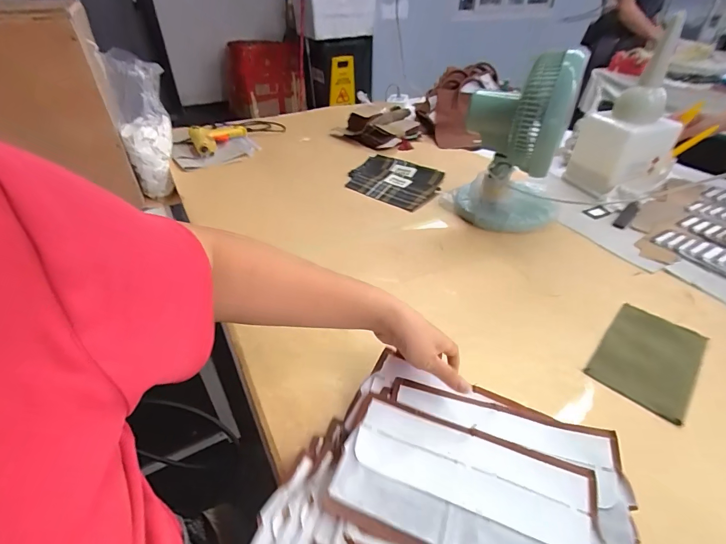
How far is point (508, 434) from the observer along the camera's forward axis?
39.1cm

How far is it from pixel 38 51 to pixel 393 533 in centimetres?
107.1

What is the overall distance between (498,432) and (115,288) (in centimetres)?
37.3

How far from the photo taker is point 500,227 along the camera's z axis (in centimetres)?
75.3

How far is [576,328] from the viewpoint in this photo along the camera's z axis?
1.767ft

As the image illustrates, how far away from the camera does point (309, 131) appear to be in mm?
1376

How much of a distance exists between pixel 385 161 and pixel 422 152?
0.228m

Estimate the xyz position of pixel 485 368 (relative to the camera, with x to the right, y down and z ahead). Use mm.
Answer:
(161, 127, 498)

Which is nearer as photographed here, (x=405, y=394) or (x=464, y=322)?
(x=405, y=394)

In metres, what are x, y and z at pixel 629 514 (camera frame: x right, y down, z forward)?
(0.236, 0.215, 0.333)

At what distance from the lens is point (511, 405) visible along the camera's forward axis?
0.423 meters

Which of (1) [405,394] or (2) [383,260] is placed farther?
(2) [383,260]

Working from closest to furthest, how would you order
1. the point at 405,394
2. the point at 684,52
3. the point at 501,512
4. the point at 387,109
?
1. the point at 501,512
2. the point at 405,394
3. the point at 387,109
4. the point at 684,52

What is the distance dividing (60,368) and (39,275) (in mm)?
36

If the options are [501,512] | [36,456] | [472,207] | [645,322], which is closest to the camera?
[36,456]

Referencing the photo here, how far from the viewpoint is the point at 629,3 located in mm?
1844

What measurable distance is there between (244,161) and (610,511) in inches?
44.66

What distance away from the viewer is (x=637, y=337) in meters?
0.530

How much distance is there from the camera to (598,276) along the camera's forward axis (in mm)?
631

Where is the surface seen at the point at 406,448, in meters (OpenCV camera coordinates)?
(0.044, 0.176, 0.376)

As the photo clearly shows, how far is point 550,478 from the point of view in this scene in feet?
1.178

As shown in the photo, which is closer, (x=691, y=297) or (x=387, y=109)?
(x=691, y=297)

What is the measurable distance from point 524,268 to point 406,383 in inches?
13.03
